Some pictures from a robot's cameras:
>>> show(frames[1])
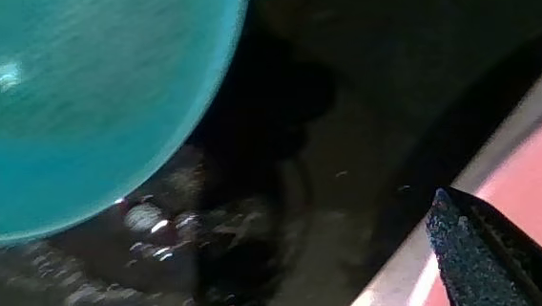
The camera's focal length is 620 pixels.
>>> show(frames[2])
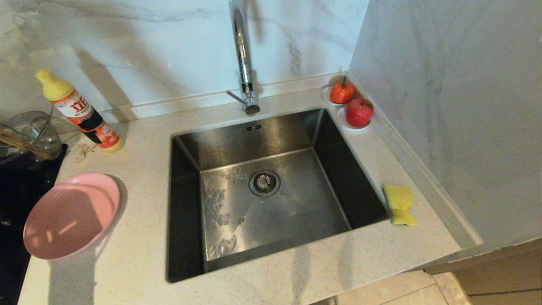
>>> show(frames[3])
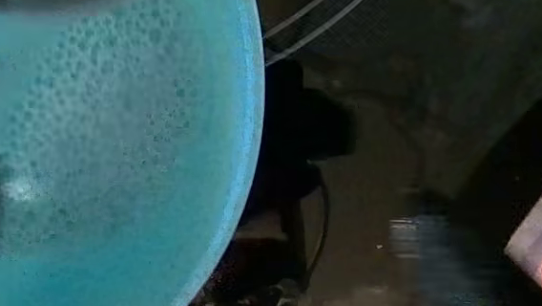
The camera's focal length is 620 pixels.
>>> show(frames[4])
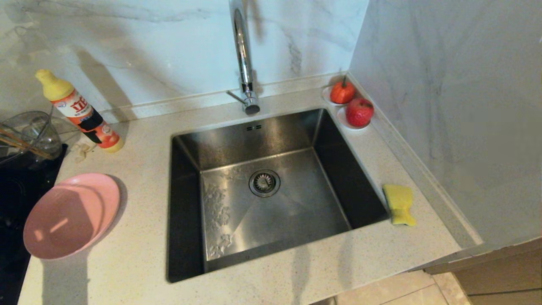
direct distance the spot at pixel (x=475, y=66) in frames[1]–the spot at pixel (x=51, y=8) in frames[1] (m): 0.117
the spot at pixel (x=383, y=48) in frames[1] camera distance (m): 0.184
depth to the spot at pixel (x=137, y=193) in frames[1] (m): 0.182
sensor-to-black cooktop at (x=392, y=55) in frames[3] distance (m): 0.156
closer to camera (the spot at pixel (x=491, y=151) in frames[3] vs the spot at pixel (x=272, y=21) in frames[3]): spot at pixel (x=272, y=21) in frames[3]
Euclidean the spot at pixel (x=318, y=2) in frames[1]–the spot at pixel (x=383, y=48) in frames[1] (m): 0.023
